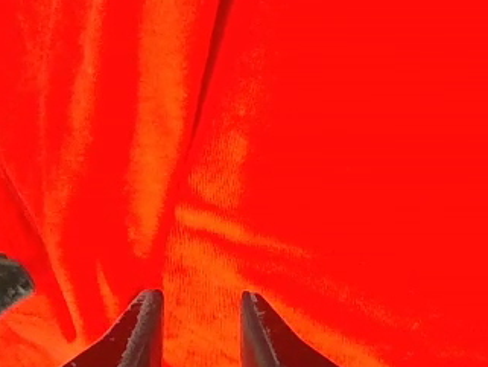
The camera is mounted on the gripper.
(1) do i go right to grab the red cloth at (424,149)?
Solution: yes
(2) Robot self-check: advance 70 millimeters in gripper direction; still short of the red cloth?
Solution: no
